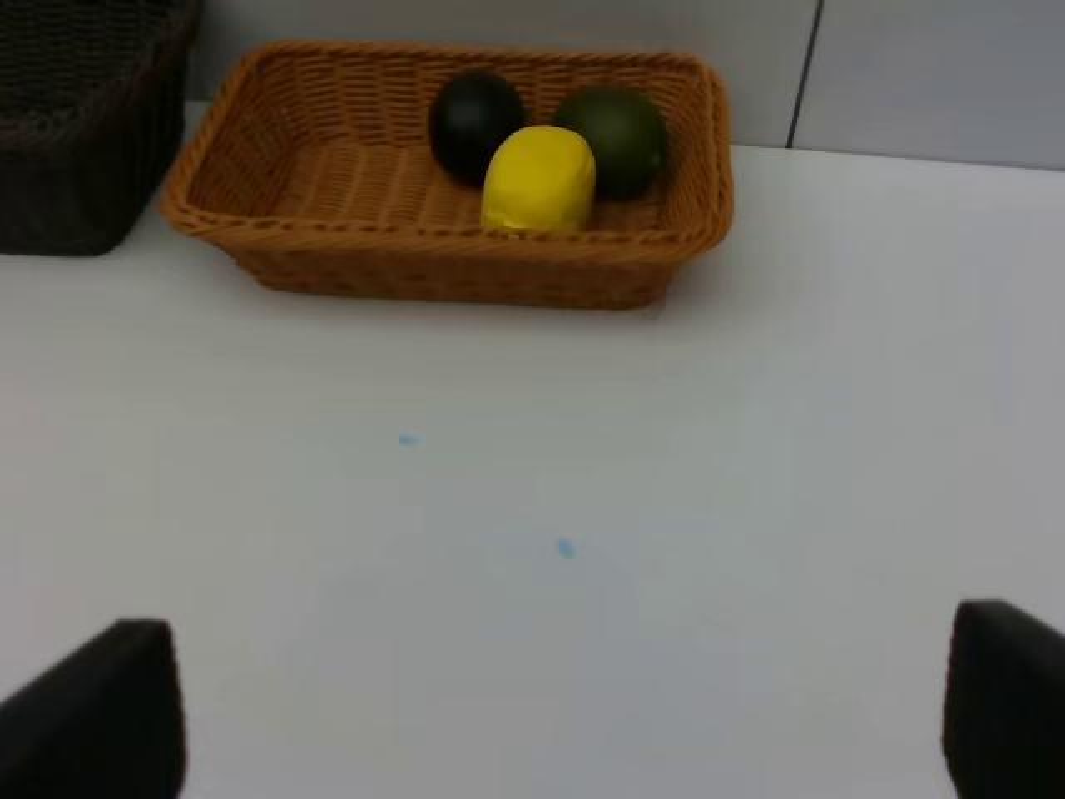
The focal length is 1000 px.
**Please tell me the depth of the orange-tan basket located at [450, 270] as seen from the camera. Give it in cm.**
About 51.7 centimetres.

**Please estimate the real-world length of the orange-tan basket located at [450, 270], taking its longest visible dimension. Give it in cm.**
About 29.3 centimetres.

